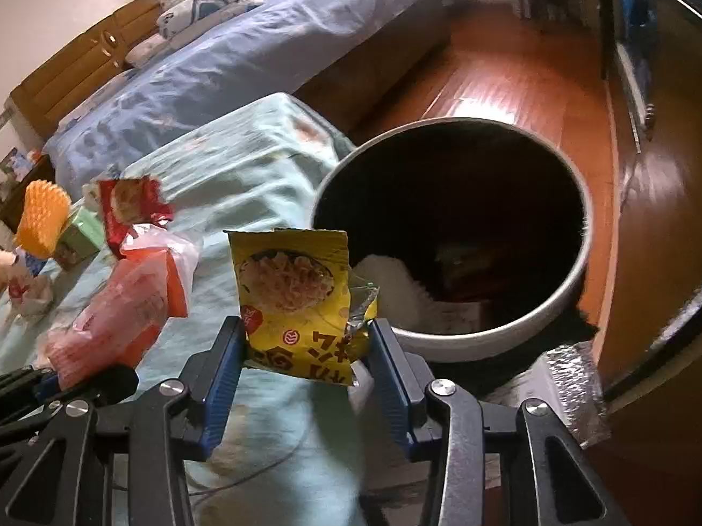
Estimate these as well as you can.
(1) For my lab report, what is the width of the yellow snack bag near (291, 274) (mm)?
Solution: 39 mm
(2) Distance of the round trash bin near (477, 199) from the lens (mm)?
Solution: 273 mm
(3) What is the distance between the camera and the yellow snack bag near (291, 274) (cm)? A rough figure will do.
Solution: 12 cm
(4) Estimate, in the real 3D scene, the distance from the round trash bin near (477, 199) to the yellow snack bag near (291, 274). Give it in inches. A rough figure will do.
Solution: 9 in
